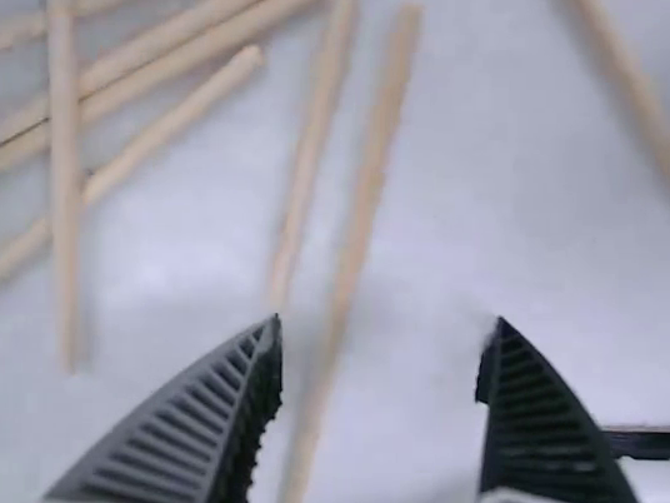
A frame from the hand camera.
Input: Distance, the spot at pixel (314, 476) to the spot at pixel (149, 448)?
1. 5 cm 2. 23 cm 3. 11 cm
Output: 3
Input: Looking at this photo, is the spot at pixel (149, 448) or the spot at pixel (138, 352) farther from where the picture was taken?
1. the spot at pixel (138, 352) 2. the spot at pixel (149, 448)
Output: 1
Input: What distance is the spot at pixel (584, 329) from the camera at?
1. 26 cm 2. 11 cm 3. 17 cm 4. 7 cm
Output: 3
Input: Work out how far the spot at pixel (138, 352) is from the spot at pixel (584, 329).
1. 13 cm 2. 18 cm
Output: 1
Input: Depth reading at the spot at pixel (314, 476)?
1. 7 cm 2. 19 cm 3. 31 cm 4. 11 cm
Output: 2
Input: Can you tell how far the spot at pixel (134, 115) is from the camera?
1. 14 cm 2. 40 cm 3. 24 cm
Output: 1
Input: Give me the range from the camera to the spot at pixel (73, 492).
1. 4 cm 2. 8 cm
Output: 2
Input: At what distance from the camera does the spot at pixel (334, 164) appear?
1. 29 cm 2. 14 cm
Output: 2
